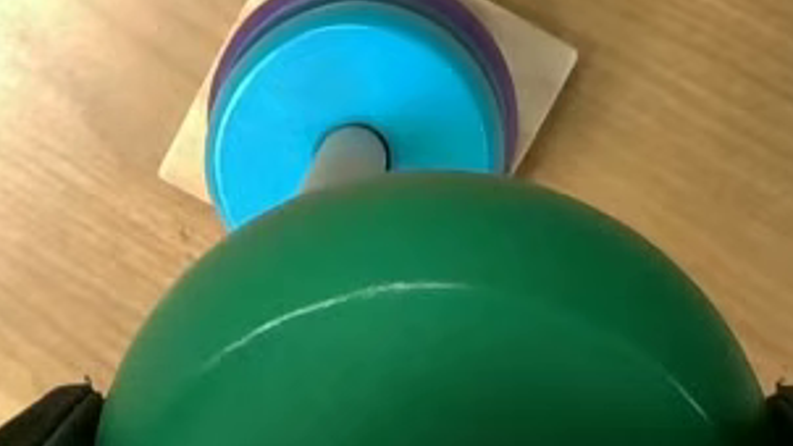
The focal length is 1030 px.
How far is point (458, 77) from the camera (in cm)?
21.1
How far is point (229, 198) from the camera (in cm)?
21.4
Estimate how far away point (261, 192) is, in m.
0.213
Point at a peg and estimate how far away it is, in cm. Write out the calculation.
Location: (350, 156)
Edge pixels: (313, 161), (385, 147)
Size in the image = √((385 − 313)² + (161 − 147)²) = 73 px
True size ≈ 1.5 cm
Distance = focal length × true size / size in the image = 1030 × 1.5 / 73 = 21.2 cm
